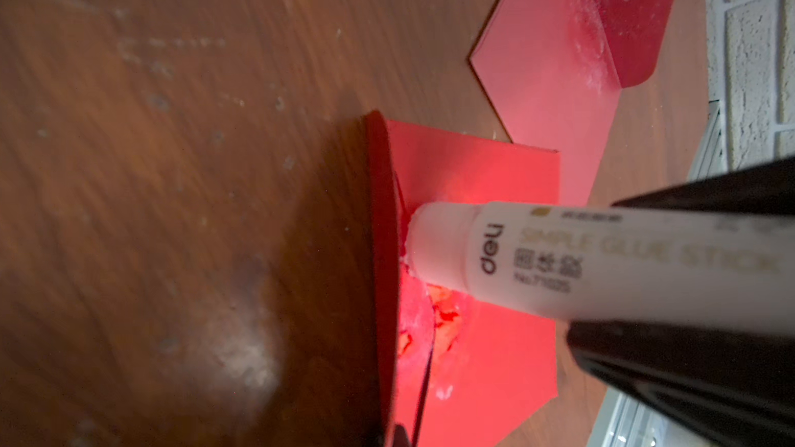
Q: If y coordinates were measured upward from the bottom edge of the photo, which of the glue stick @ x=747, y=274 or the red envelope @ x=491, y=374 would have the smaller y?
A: The red envelope
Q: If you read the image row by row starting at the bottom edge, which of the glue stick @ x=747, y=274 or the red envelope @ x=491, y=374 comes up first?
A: The red envelope
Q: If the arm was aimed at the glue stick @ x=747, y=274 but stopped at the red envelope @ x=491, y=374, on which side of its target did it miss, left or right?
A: Left
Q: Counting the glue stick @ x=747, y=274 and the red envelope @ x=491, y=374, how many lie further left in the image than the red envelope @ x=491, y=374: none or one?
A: None
